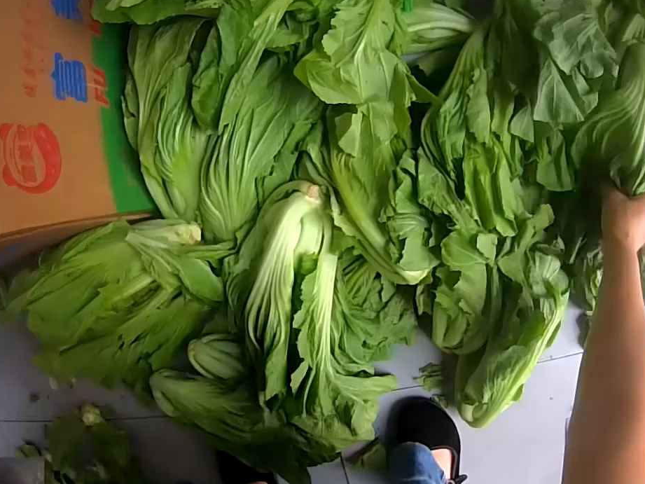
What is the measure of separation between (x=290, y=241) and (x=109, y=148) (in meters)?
0.24

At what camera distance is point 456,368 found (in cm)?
54.5

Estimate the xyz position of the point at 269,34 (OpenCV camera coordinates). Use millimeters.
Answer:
(-56, -208, 391)

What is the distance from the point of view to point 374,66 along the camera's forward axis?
1.367ft

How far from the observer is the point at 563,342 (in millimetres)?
525

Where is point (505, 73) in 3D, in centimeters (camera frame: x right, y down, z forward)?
(19.7, -19.5, 42.4)

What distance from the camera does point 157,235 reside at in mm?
466

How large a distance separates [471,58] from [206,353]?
486mm

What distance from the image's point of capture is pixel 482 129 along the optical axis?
1.387ft

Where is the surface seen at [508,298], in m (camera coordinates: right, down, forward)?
(0.200, 0.058, 0.431)

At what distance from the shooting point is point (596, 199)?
45.6cm

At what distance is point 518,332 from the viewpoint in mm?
415

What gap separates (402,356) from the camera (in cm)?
55.9

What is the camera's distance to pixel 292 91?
1.515 ft
